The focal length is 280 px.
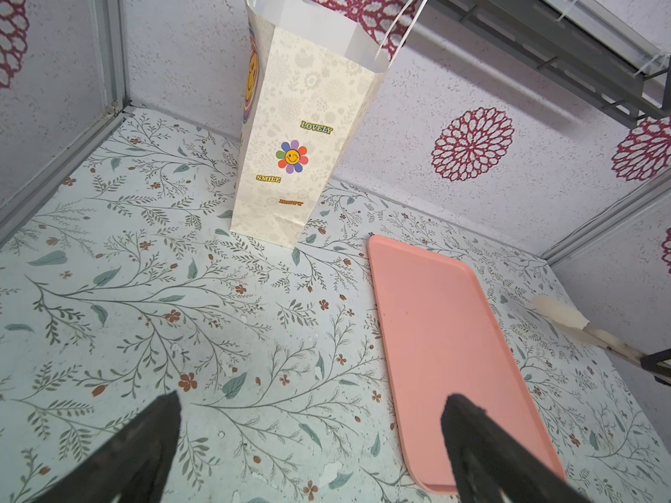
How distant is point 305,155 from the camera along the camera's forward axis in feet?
1.167

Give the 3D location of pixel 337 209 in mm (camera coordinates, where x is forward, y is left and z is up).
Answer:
(595, 1, 83)

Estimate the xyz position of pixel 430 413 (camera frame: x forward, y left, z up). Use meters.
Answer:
(0.403, -0.128, -0.209)

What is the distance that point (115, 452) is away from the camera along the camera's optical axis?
61 mm

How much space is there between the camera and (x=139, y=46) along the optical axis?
1.600ft

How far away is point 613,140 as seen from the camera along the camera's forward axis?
2.235ft

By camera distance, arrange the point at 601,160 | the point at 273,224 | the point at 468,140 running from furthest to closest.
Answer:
the point at 601,160 → the point at 468,140 → the point at 273,224

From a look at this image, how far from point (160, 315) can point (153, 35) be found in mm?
480

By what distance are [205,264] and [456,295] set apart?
475 mm

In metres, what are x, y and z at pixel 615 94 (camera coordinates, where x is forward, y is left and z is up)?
(0.485, -0.437, 0.231)

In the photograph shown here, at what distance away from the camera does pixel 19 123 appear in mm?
342

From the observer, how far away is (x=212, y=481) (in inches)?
10.13

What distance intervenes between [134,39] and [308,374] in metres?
0.617

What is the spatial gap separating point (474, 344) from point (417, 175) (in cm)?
38.7

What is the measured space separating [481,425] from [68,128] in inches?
25.58

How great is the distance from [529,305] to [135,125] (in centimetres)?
89.3

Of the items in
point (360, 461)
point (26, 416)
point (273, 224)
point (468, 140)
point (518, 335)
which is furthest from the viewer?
point (468, 140)

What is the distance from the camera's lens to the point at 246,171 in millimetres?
361

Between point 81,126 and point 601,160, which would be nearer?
point 81,126

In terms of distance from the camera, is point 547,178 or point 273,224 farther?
point 547,178

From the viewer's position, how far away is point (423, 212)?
30.96 inches

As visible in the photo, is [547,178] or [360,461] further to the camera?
[547,178]

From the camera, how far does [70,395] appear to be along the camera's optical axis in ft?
0.795
